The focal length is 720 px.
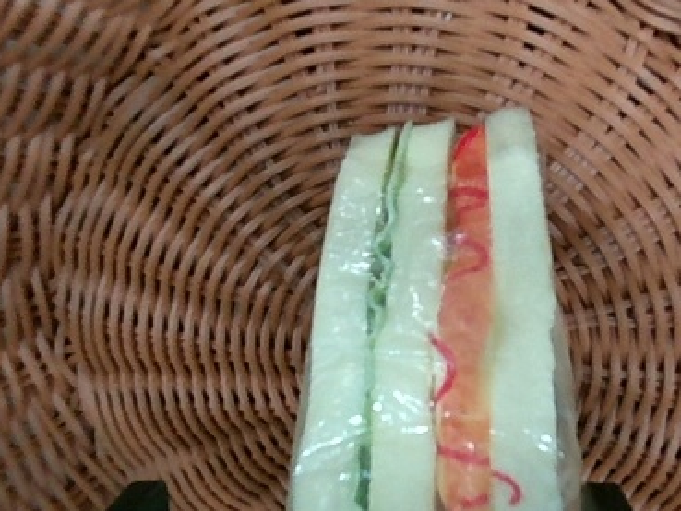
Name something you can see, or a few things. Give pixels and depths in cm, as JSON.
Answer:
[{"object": "sandwich", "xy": [432, 425], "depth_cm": 13.3}, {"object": "basket", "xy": [80, 181], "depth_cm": 22.2}]

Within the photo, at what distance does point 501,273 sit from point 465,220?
0.015 meters

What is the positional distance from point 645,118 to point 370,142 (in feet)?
0.231

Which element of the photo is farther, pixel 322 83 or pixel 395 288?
pixel 322 83

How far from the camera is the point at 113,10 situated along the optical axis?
0.191 metres

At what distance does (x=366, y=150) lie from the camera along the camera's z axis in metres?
0.174

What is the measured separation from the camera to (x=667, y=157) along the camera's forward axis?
0.176 metres

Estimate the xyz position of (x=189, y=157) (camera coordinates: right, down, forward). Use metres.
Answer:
(-0.042, -0.028, 0.210)

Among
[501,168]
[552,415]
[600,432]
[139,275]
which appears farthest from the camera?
[139,275]

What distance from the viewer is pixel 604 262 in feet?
0.612

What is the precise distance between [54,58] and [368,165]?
0.290ft

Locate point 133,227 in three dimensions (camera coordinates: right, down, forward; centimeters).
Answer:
(-6.0, -0.8, 21.9)

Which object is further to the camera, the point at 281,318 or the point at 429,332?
the point at 281,318

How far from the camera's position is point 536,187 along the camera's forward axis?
0.151 m

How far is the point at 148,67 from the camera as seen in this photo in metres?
0.206

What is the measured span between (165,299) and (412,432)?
11.1 cm

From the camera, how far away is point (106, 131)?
0.215 meters

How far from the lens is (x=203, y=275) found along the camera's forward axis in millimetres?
217
